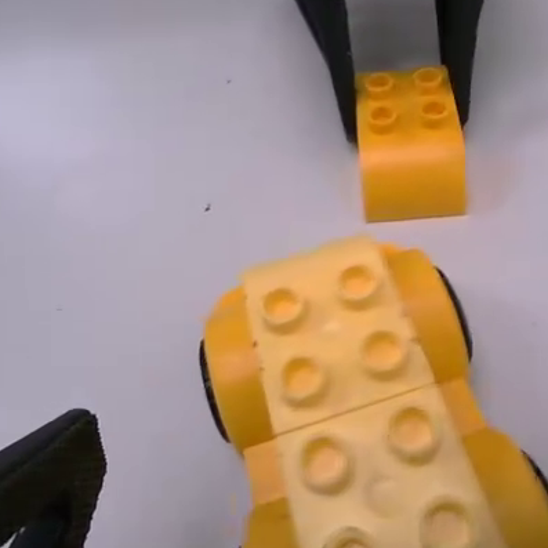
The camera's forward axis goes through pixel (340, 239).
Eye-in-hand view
Relative to the point where the closed fingertips meet, find the position of the black wheel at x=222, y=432 along the camera axes x right, y down, z forward. Give the answer in cm.
Answer:
(-2.8, 1.0, 3.0)
